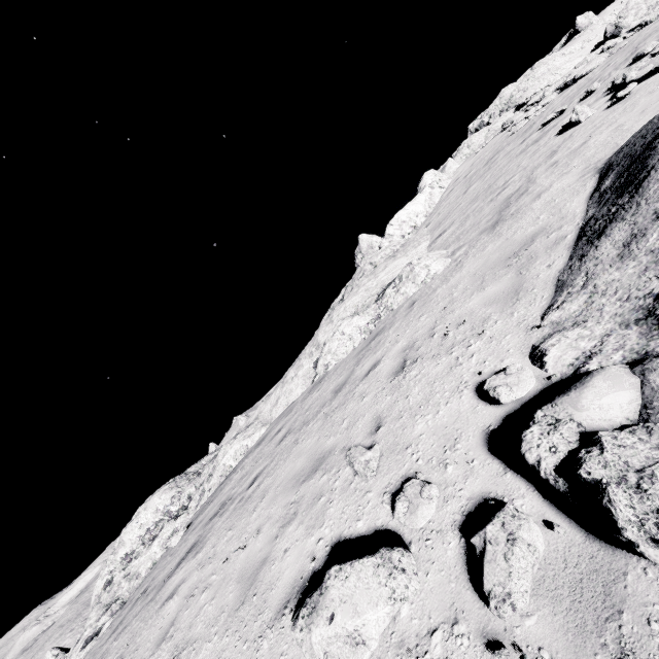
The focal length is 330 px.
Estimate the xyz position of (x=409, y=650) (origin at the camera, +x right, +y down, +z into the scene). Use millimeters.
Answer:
(611, 2456, 2523)

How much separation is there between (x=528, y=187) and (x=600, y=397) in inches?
333

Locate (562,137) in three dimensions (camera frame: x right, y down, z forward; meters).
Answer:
(7.79, -6.41, 11.00)

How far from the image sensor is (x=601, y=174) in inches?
253

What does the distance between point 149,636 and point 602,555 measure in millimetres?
7068

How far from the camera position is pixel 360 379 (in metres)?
7.12

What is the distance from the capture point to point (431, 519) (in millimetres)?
3244

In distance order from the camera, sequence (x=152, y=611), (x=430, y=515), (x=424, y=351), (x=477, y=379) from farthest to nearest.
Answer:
(x=152, y=611), (x=424, y=351), (x=477, y=379), (x=430, y=515)

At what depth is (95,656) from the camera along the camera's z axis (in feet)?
24.6

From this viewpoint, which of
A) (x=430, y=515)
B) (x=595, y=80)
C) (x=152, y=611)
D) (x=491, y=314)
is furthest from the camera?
(x=595, y=80)

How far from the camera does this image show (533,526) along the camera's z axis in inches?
98.1

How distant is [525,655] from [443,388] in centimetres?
296

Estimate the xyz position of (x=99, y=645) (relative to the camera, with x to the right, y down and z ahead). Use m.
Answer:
(-5.61, 7.70, 8.04)

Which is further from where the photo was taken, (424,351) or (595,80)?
(595,80)

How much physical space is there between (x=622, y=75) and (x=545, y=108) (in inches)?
342

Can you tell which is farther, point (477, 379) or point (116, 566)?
point (116, 566)

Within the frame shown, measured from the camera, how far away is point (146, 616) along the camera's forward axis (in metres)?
6.47

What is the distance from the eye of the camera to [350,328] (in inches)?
411

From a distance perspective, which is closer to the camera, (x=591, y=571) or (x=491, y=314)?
(x=591, y=571)

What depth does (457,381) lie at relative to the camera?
4.62 metres

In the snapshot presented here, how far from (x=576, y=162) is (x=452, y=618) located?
9.71 metres

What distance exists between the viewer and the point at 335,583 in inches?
117

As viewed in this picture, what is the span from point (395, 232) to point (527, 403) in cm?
1841
